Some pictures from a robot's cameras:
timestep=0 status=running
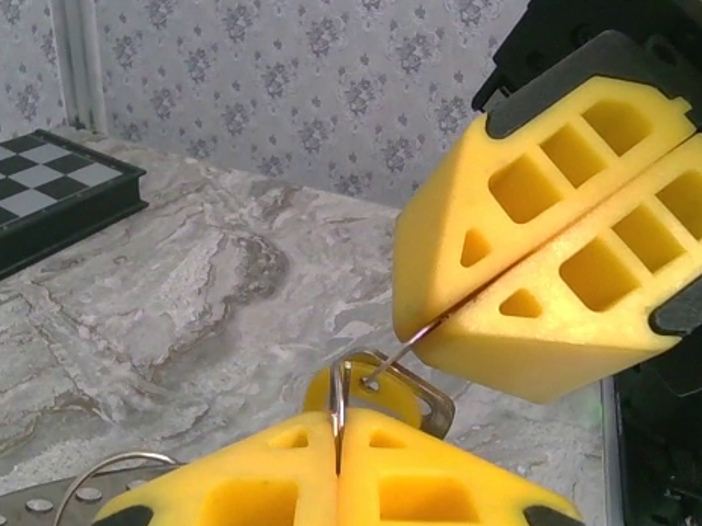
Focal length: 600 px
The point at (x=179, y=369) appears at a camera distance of 17.7 in.
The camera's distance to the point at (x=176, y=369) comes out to 17.7 in.
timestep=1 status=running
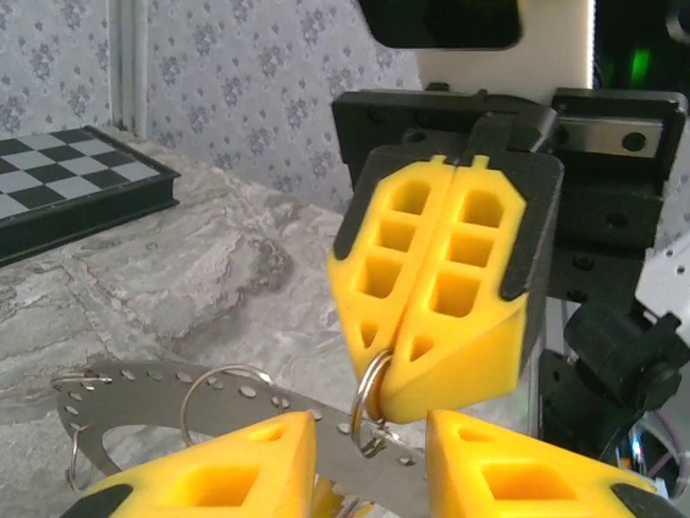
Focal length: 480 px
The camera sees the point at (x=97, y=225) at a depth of 21.3 in.
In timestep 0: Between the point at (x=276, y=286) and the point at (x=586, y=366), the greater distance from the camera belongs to the point at (x=276, y=286).
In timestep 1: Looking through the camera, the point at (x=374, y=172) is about 5.2 in away.
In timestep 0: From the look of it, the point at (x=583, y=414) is 18.1 in from the camera.
